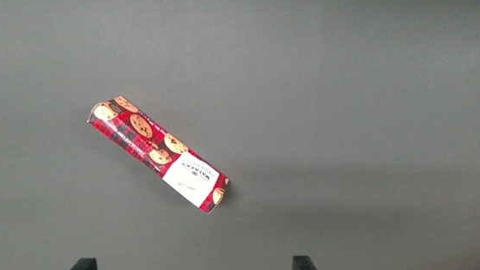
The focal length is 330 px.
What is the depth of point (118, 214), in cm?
59.5
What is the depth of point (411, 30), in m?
0.529
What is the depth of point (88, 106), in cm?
55.4
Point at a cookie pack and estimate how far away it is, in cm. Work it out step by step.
Position in the image: (116, 117)
Endpoints: (99, 104), (221, 199)
Size in the image = sqrt((221 - 99)**2 + (199 - 104)**2) = 155 px
True size ~ 24.3 cm
Distance = focal length * true size / size in the image = 330 * 24.3 / 155 = 51.7 cm
